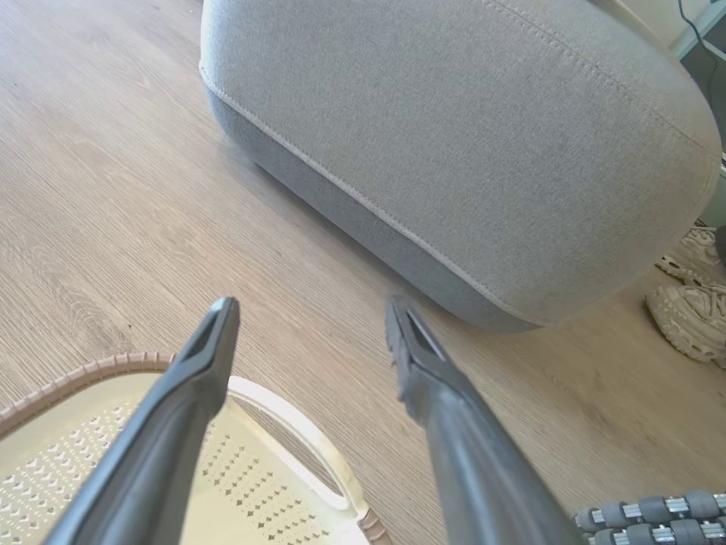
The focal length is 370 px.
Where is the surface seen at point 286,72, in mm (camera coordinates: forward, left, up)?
(387, 84, 218)

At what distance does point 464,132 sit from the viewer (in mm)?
347

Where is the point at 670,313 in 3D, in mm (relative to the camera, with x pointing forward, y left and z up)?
(775, -600, -81)

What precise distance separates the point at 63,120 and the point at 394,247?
48.5 cm

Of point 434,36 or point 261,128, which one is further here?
point 261,128

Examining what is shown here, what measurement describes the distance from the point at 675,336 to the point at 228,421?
2.926 ft

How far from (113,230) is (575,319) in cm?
73.9

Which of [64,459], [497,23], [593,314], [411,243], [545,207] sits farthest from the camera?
[593,314]

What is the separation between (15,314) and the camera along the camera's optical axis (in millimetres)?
308

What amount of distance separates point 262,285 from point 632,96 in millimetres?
397

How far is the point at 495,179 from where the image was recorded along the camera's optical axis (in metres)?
0.356

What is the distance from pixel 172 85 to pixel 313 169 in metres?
0.366

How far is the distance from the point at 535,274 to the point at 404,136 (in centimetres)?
19.3

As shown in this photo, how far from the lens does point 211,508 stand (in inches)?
11.13

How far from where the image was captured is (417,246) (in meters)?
0.438

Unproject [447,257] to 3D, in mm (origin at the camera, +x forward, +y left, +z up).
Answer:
(427, -93, 17)

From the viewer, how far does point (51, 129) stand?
43.7 centimetres

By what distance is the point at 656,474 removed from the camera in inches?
21.83

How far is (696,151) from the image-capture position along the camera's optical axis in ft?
1.029

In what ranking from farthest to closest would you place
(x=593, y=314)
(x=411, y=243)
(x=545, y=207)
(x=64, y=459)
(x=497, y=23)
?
(x=593, y=314), (x=411, y=243), (x=545, y=207), (x=497, y=23), (x=64, y=459)

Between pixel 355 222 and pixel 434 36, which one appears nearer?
pixel 434 36

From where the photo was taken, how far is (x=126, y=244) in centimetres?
39.6

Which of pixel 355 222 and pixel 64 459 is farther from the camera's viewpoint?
pixel 355 222
